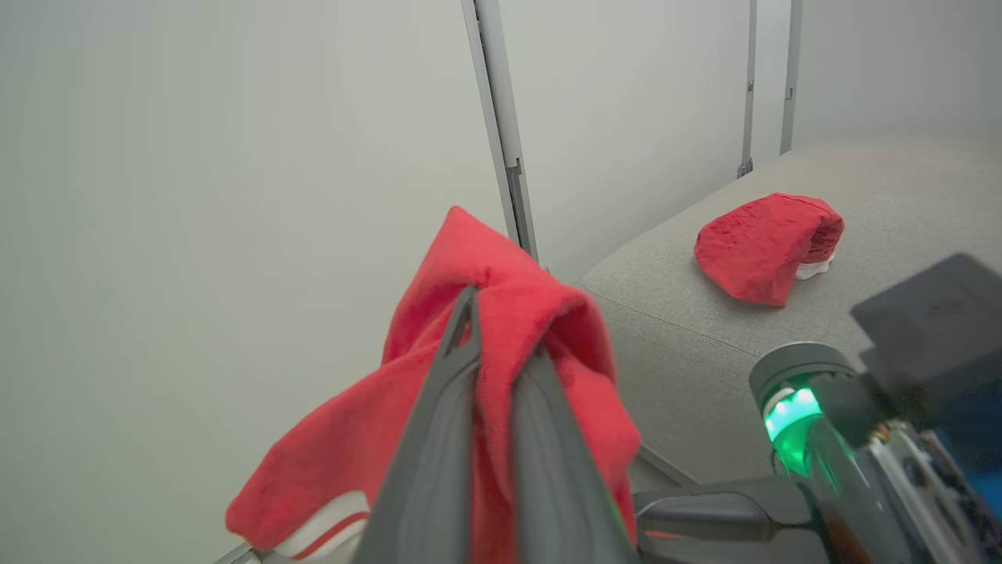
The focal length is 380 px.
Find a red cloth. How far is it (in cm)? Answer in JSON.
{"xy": [777, 233], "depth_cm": 40.2}
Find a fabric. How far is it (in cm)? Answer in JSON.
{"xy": [913, 185], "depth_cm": 59.1}
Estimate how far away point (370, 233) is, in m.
0.63
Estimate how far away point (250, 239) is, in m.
0.52
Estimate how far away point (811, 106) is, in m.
1.18
